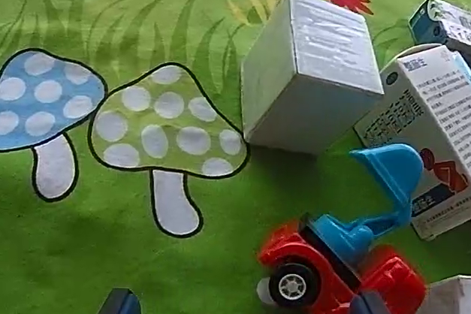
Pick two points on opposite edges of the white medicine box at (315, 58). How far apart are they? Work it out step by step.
True size ~ 5.7 cm
Endpoints: (300, 151), (325, 0)
Size in the image = sqrt((325 - 300)**2 + (151 - 0)**2) = 153 px
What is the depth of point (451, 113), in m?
0.164
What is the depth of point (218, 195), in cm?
16.1
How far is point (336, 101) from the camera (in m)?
0.151
